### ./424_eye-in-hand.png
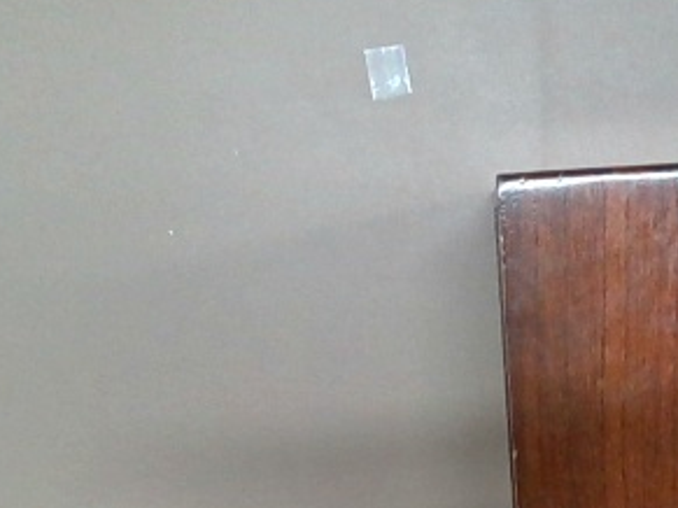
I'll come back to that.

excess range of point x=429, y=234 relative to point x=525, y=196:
8.4 inches.
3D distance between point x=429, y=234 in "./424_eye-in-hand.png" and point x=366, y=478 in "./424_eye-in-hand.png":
6.4 inches.
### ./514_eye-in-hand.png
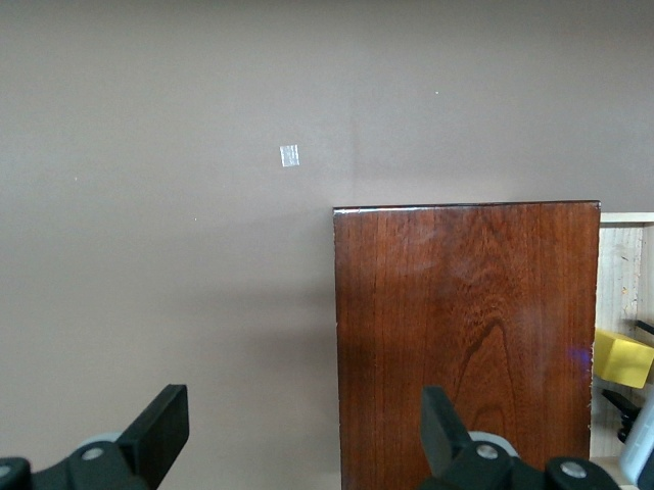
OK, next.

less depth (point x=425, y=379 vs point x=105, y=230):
Point x=425, y=379.
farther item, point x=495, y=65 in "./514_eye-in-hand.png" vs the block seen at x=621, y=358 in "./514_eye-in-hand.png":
Point x=495, y=65 in "./514_eye-in-hand.png".
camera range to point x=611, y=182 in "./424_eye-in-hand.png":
13.7 inches.
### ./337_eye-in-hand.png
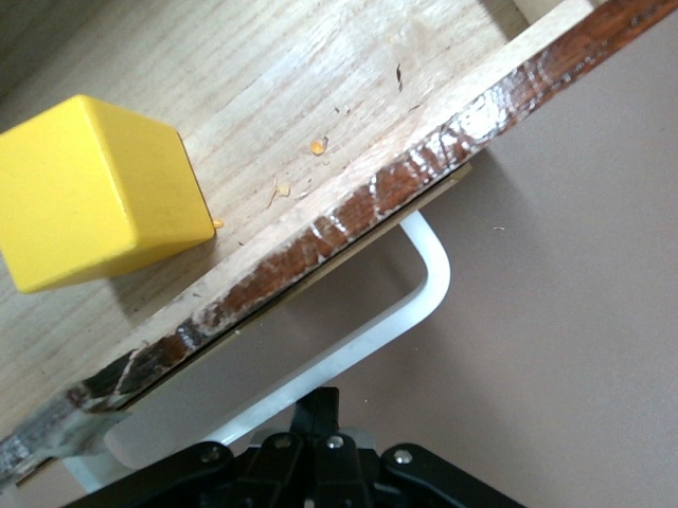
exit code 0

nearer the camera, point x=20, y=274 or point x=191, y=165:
Point x=20, y=274.
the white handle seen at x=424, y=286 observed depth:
5.2 inches.
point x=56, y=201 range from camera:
5.0 inches.
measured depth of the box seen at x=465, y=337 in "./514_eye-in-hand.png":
15.2 inches.
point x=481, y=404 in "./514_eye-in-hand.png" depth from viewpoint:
15.6 inches.
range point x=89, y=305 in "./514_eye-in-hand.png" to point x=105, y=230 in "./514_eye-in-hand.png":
4.6 inches.
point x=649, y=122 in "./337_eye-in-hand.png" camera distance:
9.5 inches.
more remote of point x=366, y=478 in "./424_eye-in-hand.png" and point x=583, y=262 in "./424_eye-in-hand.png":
Point x=366, y=478 in "./424_eye-in-hand.png".
